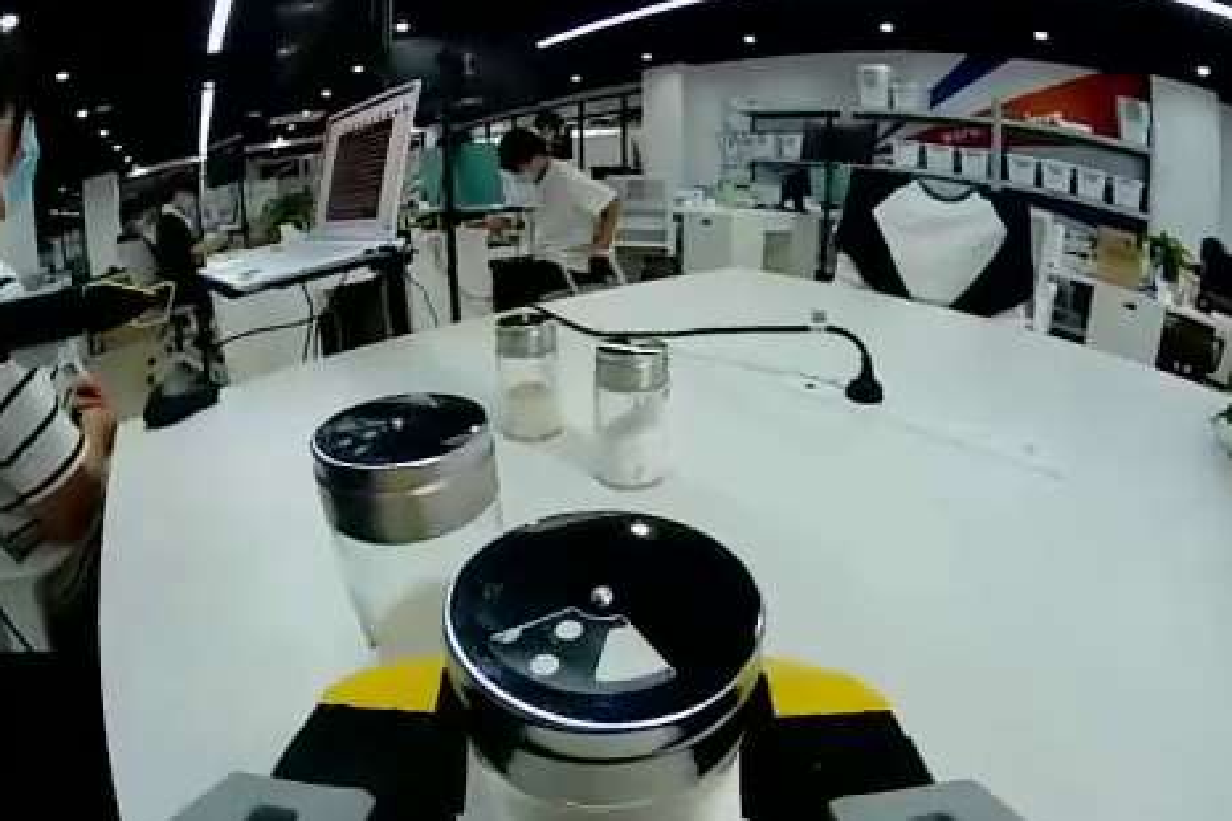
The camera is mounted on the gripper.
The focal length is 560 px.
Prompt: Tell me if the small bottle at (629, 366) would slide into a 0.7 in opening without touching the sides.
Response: No.

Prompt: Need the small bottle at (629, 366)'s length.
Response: 3.5 in.

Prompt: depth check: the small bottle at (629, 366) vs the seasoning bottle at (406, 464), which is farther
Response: The small bottle.

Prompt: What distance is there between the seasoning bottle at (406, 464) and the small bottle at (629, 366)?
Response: 8.0 in.

